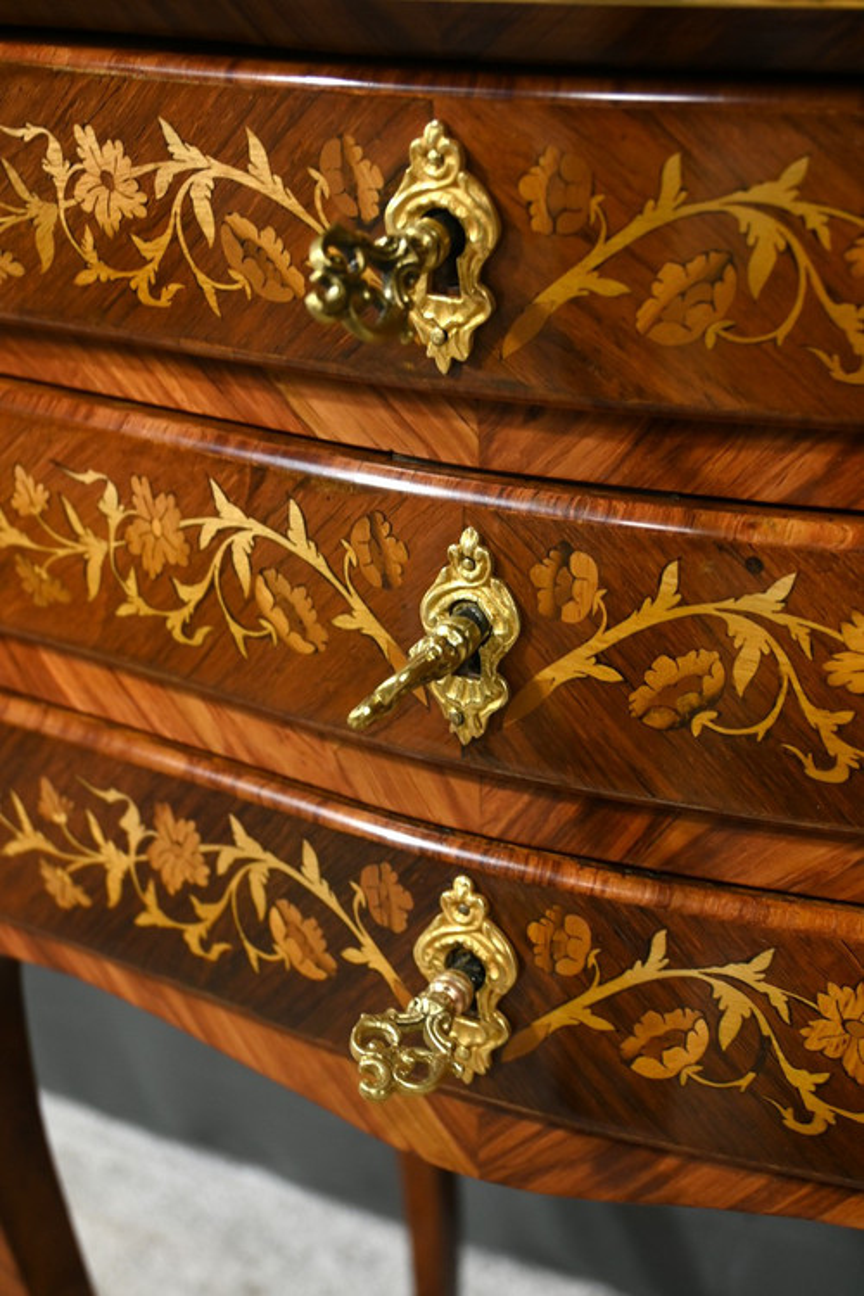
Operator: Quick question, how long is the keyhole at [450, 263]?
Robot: 2.5 centimetres
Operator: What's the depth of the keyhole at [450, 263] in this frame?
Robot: 66.1 centimetres
